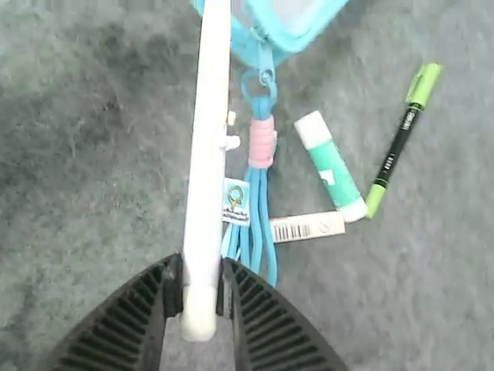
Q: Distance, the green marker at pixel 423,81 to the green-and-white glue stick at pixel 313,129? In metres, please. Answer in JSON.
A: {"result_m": 0.115}
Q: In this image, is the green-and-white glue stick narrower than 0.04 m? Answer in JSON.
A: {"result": true}
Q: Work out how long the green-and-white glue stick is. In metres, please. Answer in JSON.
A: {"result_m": 0.082}
